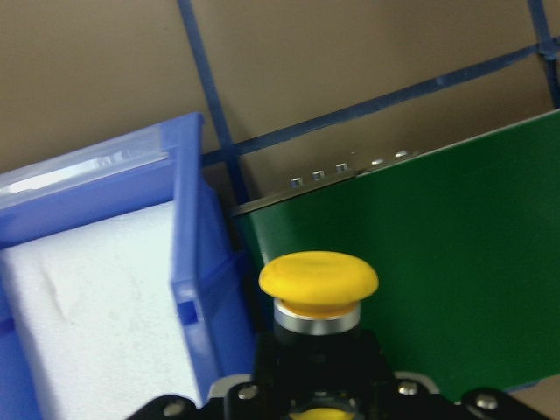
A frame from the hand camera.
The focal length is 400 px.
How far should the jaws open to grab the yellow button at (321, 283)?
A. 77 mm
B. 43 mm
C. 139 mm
B
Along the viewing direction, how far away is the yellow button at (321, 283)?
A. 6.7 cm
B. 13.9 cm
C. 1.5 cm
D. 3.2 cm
B
